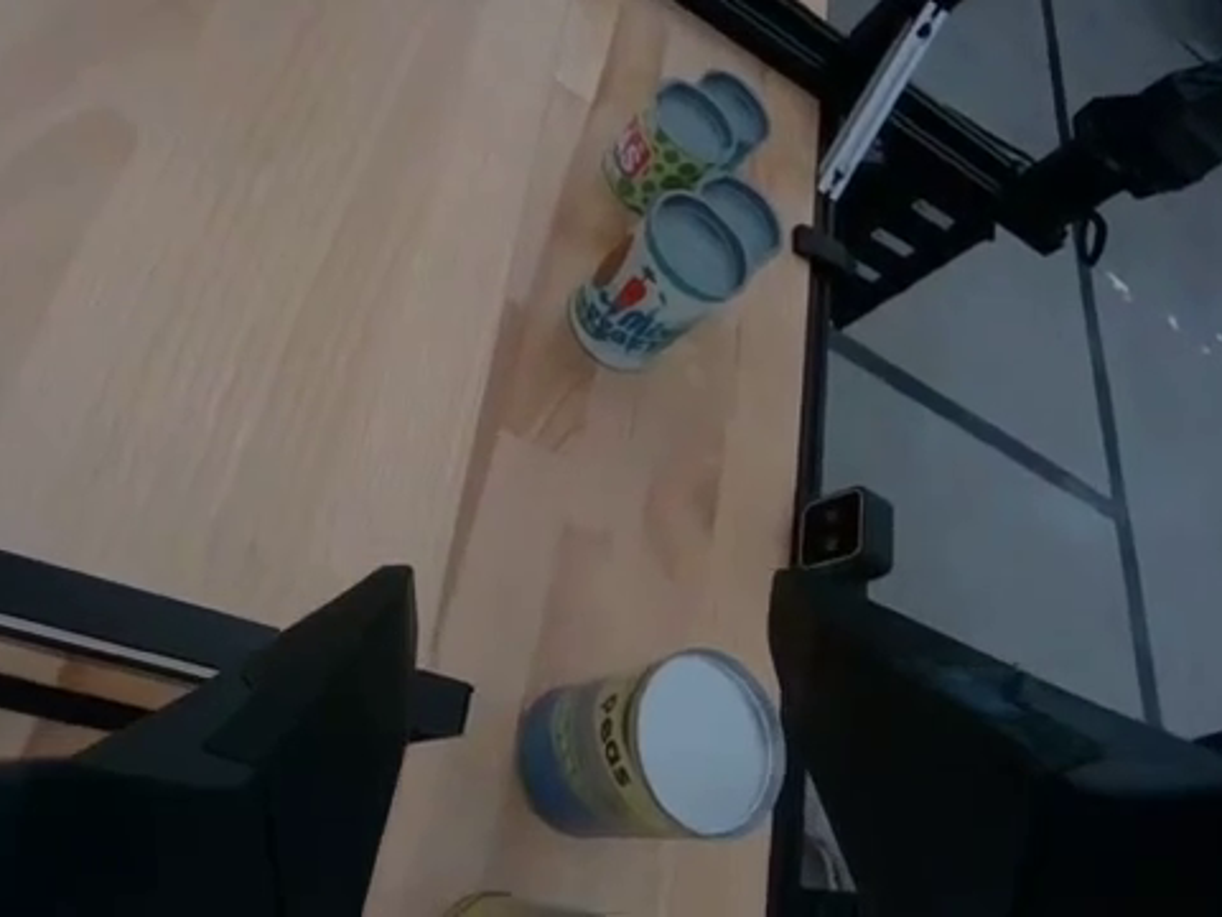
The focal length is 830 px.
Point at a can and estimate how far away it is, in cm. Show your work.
Pixel: (653, 747)
Edge pixels: (651, 666), (651, 836)
Size in pixels = 836 - 666 = 170 px
Real size ~ 6.2 cm
Distance = focal length * real size / size in pixels = 830 * 6.2 / 170 = 30.3 cm
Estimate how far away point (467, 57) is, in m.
0.305
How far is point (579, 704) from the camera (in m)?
0.340
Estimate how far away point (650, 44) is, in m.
0.617
